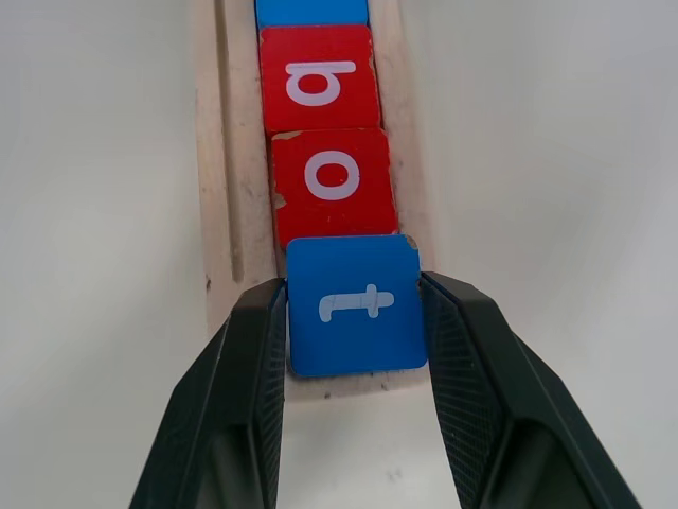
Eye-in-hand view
Query: Depth difference? the surface at (x=427, y=266) vs. the surface at (x=436, y=396).
Result: 3.1 cm.
Query: Depth difference? the surface at (x=360, y=83) vs. the surface at (x=497, y=329).
Result: 4.8 cm.
Query: Depth difference? the surface at (x=213, y=196) vs. the surface at (x=505, y=340).
Result: 4.9 cm.
Query: Tell me the distance from the camera to the surface at (x=356, y=123).
Result: 11.5 cm.
